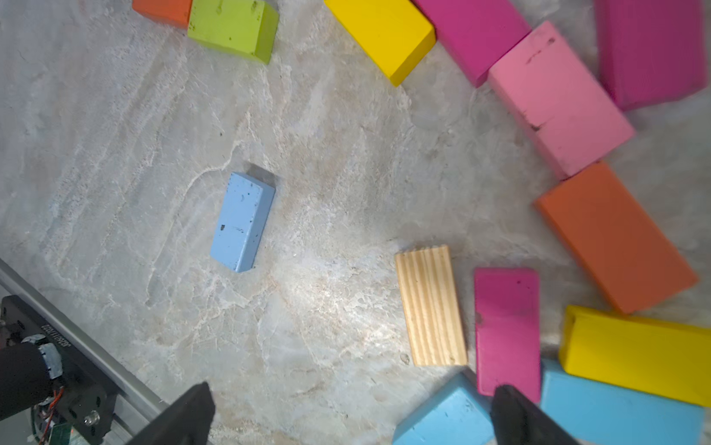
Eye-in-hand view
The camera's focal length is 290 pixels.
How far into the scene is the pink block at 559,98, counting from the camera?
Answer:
~5.2 inches
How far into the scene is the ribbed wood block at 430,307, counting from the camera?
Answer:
~6.2 inches
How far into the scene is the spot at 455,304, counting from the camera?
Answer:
~6.0 inches
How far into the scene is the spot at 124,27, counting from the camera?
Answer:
~9.9 inches
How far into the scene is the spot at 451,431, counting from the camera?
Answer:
~6.1 inches
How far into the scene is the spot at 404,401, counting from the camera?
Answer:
~7.0 inches
